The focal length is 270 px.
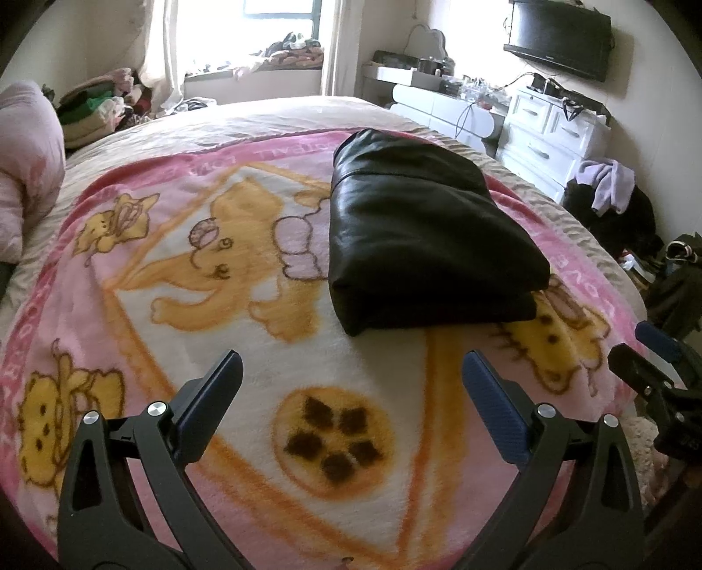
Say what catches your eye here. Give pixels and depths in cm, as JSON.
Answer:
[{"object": "cartoon blanket", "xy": [246, 350], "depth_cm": 21.2}]

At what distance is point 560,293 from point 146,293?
0.508 metres

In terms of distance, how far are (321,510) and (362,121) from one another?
103.6 cm

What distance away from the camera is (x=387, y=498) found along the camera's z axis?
13.6 centimetres

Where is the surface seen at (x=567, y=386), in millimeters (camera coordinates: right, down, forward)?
(215, 107, 188)

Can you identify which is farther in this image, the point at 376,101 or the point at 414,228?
the point at 376,101

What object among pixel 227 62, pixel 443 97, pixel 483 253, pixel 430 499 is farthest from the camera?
pixel 227 62

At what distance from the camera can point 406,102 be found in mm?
1849

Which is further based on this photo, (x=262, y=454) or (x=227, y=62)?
(x=227, y=62)

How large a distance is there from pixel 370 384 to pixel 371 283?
3.14 inches

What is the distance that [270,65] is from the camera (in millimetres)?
1913

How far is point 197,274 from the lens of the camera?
27.1 cm

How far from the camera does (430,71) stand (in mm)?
1774

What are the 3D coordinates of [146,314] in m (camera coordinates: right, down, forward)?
(-0.214, 0.037, 0.222)

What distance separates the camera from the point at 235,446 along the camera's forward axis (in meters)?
0.151

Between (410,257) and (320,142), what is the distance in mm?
525

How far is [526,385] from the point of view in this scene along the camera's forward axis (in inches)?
7.80

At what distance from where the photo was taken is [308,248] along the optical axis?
0.319 meters
